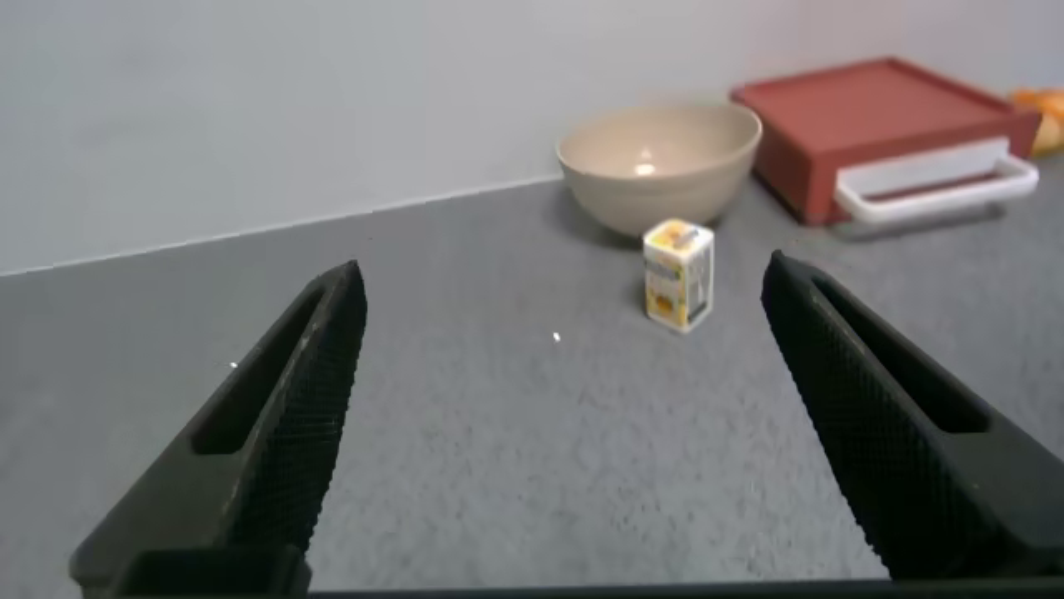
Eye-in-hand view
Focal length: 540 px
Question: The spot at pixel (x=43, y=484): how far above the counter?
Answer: Roughly 0.0 centimeters.

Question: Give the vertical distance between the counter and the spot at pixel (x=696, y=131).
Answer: Roughly 7.0 centimeters.

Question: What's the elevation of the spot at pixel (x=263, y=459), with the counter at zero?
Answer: Roughly 25.1 centimeters.

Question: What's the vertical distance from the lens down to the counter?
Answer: Roughly 30.4 centimeters.

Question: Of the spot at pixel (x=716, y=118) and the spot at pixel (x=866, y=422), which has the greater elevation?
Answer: The spot at pixel (x=866, y=422).

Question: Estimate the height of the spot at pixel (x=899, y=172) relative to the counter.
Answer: Roughly 4.8 centimeters.

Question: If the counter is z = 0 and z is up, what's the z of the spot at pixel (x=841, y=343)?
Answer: Roughly 23.6 centimeters.

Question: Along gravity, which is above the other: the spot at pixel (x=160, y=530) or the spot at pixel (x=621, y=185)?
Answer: The spot at pixel (x=160, y=530).

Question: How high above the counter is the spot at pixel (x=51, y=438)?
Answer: Roughly 0.0 centimeters.

